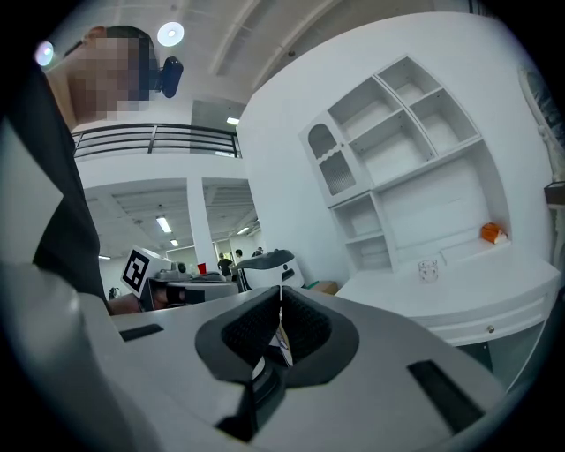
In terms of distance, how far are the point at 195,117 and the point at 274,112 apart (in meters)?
3.494

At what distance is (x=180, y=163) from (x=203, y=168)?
339 millimetres

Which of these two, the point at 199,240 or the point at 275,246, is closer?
the point at 199,240

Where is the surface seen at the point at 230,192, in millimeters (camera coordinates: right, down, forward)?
(-1104, -687, 2681)

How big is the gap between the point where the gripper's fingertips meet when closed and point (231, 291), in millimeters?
101

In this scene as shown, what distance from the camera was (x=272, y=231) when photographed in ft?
6.003

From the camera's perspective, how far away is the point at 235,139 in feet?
8.004

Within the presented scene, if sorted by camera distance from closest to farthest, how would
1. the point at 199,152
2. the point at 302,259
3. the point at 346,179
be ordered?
the point at 346,179 → the point at 302,259 → the point at 199,152

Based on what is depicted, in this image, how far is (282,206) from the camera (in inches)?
63.44

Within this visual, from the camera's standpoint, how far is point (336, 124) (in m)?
0.718

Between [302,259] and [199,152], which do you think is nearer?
[302,259]

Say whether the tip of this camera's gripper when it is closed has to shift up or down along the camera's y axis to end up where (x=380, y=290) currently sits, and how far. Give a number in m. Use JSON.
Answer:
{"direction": "down", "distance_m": 0.283}

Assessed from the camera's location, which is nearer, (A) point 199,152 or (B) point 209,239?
(B) point 209,239

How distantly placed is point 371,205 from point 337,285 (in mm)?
786

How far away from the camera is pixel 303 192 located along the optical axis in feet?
4.399

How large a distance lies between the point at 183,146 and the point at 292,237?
2450 mm

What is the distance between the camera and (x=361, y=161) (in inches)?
30.31

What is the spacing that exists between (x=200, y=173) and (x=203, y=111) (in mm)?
3128

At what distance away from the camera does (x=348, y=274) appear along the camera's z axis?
1.067m

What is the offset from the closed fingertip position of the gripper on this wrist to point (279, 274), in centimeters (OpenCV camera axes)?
(-2.4, 39.2, 102.0)

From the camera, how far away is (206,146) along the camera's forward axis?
2.103m

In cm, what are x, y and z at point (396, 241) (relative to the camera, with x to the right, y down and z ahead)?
(79.2, 11.9, 75.9)

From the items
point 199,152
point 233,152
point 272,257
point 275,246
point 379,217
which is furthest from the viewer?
point 233,152

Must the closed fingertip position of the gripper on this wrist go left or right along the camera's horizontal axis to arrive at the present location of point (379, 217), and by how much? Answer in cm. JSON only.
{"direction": "right", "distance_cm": 54.2}

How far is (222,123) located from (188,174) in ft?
11.119

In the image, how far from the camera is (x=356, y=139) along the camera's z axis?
0.668 meters

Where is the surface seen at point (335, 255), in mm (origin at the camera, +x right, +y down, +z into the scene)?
(481, 284, 1147)
